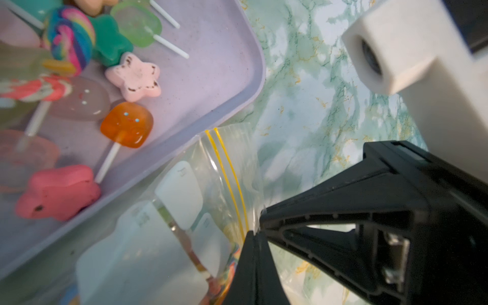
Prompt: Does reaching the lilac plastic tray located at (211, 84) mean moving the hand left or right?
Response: Left.

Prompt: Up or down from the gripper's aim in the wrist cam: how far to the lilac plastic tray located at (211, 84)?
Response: 6.8 centimeters up.

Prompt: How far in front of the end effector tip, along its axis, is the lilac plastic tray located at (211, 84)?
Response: 6.5 centimeters.

